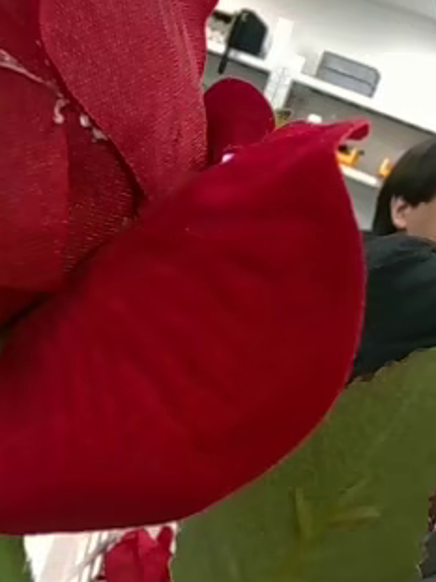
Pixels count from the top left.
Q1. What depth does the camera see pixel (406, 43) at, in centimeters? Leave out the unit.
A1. 530.3

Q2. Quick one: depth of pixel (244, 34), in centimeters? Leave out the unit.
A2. 552.5

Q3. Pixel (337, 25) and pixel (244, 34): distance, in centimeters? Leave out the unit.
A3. 68.5

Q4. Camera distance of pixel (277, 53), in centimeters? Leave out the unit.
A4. 553.0

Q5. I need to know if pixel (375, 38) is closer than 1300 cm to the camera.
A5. yep

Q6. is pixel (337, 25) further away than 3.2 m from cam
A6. yep

